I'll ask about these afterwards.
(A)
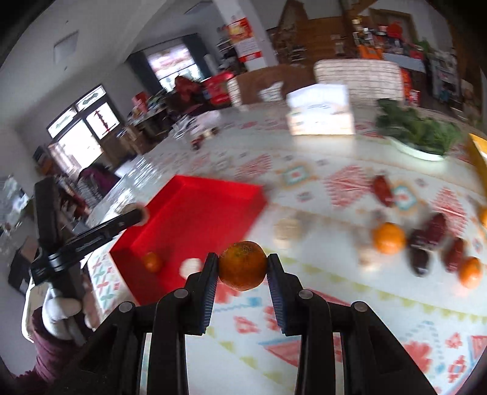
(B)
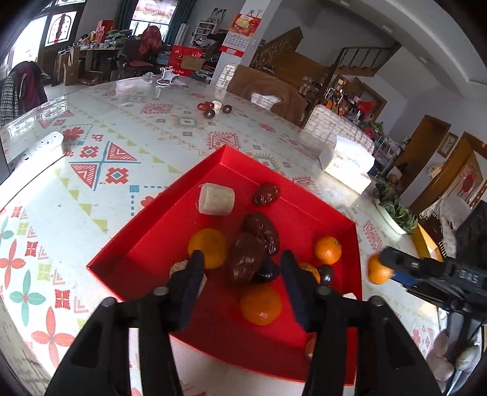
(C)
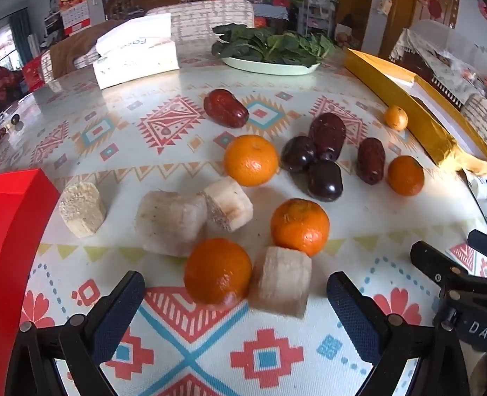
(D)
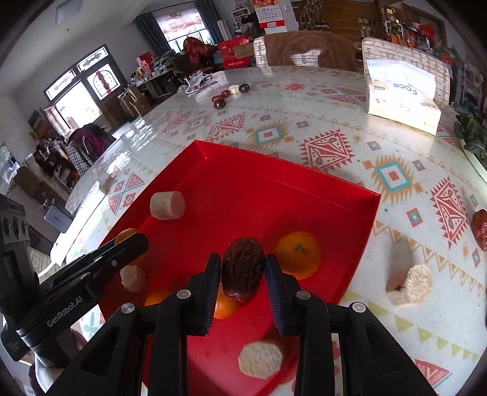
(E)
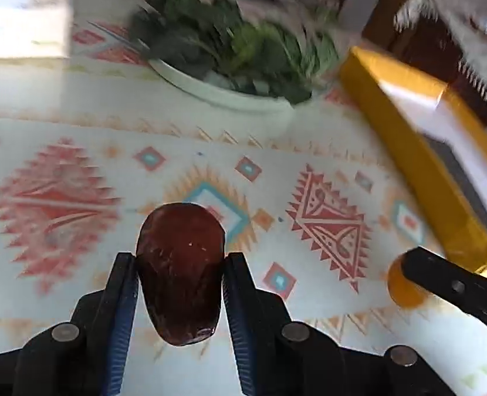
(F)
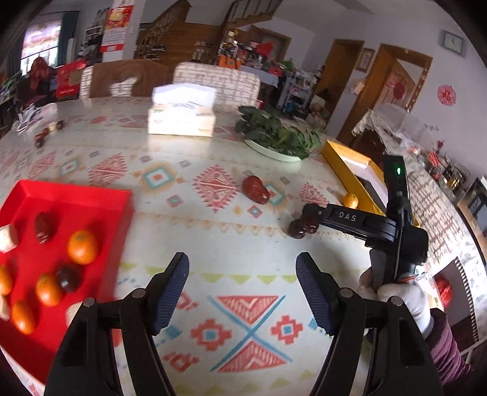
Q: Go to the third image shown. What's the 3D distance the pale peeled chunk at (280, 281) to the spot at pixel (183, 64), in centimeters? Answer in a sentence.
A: The straight-line distance between the pale peeled chunk at (280, 281) and the spot at pixel (183, 64) is 37.8 cm.
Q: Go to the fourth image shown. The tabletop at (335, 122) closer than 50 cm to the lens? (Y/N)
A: Y.
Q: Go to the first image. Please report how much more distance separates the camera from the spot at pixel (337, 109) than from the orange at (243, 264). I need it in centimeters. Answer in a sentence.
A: Relative to the camera, the spot at pixel (337, 109) is deeper than the orange at (243, 264) by 20.2 cm.
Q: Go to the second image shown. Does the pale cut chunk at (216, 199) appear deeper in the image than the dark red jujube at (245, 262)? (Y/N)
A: Y.
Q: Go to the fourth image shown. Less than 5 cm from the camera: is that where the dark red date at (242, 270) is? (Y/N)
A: N.
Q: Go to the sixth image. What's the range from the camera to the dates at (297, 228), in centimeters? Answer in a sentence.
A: Along the camera's viewing axis, the dates at (297, 228) is 23.9 cm out.
